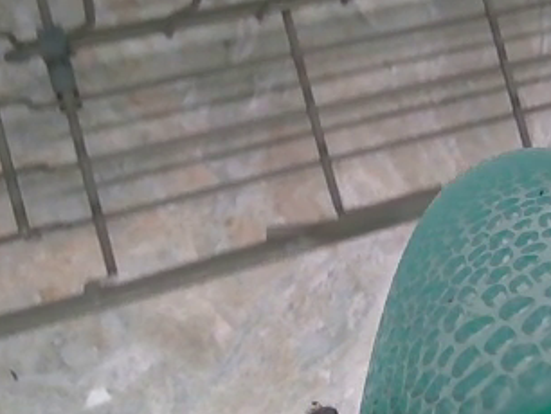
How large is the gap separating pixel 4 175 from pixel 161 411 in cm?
13.4

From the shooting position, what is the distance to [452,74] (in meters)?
0.393

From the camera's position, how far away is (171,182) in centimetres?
36.4

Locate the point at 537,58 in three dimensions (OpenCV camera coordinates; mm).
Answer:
(154, -88, 400)

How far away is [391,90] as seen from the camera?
0.386 meters

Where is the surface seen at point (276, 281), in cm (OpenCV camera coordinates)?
(0.1, 3.8, 36.7)

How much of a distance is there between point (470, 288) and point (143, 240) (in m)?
0.279

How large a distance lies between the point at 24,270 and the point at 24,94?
3.33 inches

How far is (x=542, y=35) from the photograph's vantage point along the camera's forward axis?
0.404 m

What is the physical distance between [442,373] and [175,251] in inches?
11.23

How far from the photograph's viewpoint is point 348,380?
1.205 feet

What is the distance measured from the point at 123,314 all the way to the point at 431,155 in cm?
18.2

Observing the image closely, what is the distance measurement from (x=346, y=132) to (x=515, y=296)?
11.74 inches

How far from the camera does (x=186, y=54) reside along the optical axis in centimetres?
37.0

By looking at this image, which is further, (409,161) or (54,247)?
(409,161)

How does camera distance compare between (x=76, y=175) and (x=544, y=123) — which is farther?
(x=544, y=123)

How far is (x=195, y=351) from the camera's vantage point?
0.357 meters

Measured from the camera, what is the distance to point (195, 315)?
0.359m

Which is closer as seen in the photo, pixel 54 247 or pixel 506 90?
pixel 54 247

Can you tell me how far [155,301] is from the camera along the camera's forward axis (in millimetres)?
357

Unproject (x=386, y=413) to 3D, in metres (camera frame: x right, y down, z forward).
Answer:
(0.014, 0.026, 0.088)
